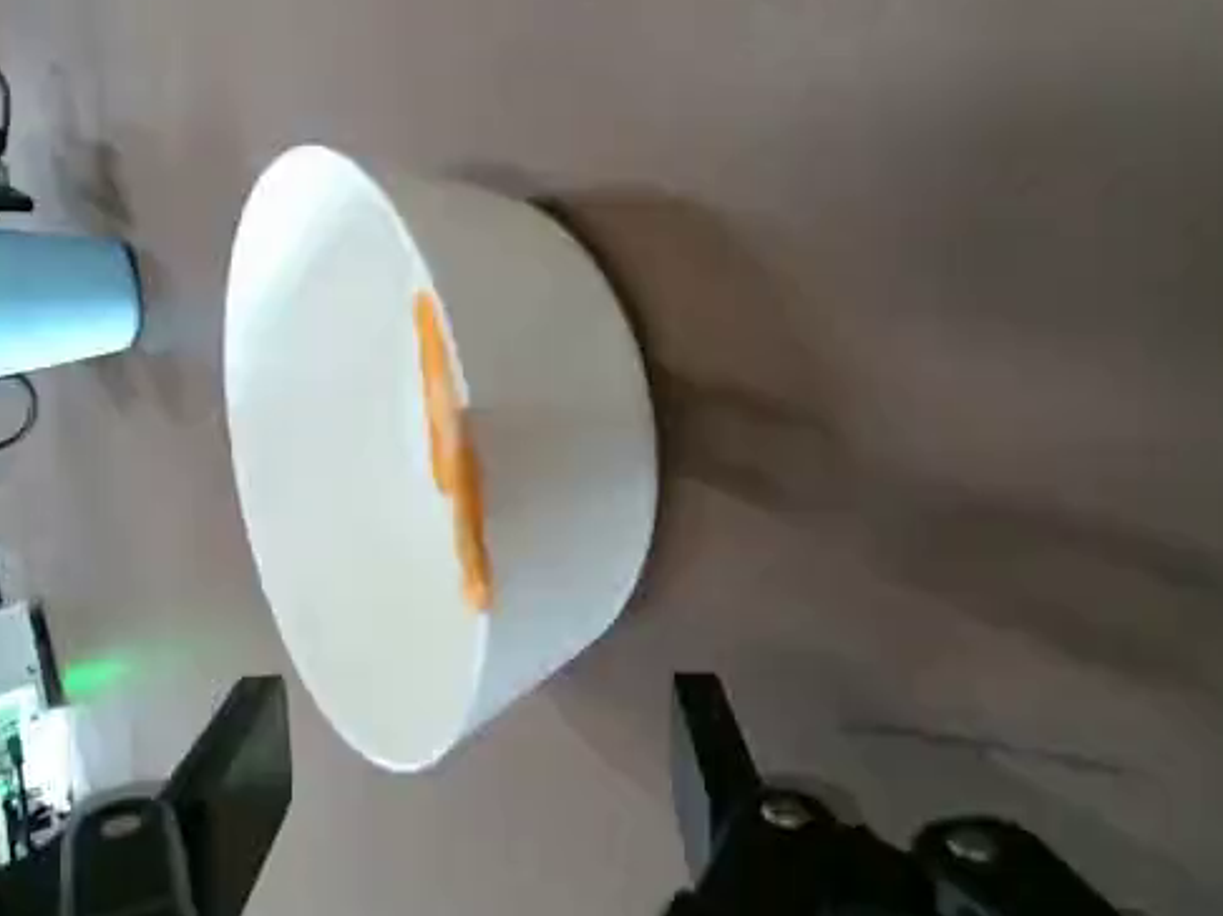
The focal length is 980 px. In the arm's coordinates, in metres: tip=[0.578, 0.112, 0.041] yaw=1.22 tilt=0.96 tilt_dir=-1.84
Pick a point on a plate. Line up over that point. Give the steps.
Plate: at (320, 484)
Where the gripper would land: (493, 699)
Error right in the image ~ -0.091 m
Error up in the image ~ 0.012 m
Image right, in the arm's axes = (cos(yaw), sin(yaw)) = (cos(1.22), sin(1.22)) = (0.344, 0.939)
Image up, in the arm's axes = (-sin(yaw), cos(yaw)) = (-0.939, 0.344)
Move = error right * image right + error up * image up = -0.091 * (0.344, 0.939) + 0.012 * (-0.939, 0.344) = (-0.043, -0.081) m
New position = tip + move = (0.578, 0.112) + (-0.043, -0.081) = (0.535, 0.031) m
Distance to move = sqrt((-0.043)**2 + (-0.081)**2) = 0.092 m
Already lined up (within 0.02 m)? 0.092 >= 0.02, so no
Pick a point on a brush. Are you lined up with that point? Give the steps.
Brush: at (454, 446)
Where the gripper would land: (493, 699)
Error right in the image ~ 0.007 m (as if seen from straight overhead; perspective puts the point's pixel left of the landing spot)
Error up in the image ~ 0.045 m
Image right, in the arm's axes = (cos(yaw), sin(yaw)) = (cos(1.22), sin(1.22)) = (0.344, 0.939)
Image up, in the arm's axes = (-sin(yaw), cos(yaw)) = (-0.939, 0.344)
Move = error right * image right + error up * image up = 0.007 * (0.344, 0.939) + 0.045 * (-0.939, 0.344) = (-0.040, 0.022) m
New position = tip + move = (0.578, 0.112) + (-0.040, 0.022) = (0.538, 0.134) m
Distance to move = sqrt((-0.040)**2 + 0.022**2) = 0.046 m
Lined up (within 0.02 m)? 0.046 >= 0.02, so no
